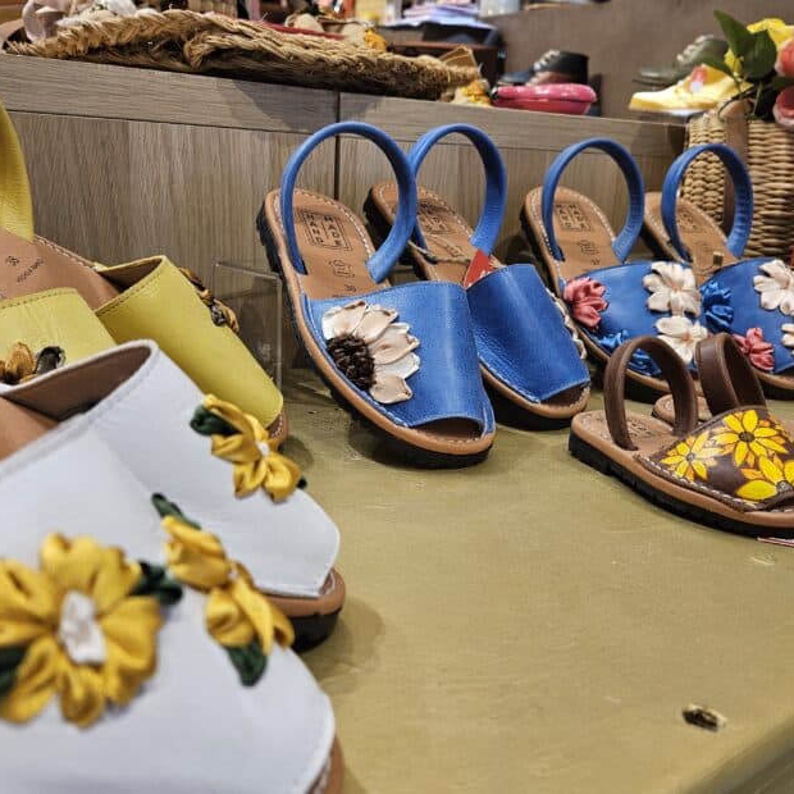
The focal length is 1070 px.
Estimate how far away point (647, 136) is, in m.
0.997
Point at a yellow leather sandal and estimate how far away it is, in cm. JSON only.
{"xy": [40, 263], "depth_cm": 57.4}
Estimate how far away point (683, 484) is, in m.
0.534
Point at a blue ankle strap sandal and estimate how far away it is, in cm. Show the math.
Location: (377, 316)
Endpoints: (292, 155), (461, 465)
Span in pixels = √((461 − 292)² + (465 − 155)²) = 353 px
Physical span ≈ 19.7 cm
Depth = focal length × physical span ÷ span in pixels = 1070 × 19.7 ÷ 353 = 59.7 cm
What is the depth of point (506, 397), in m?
0.660
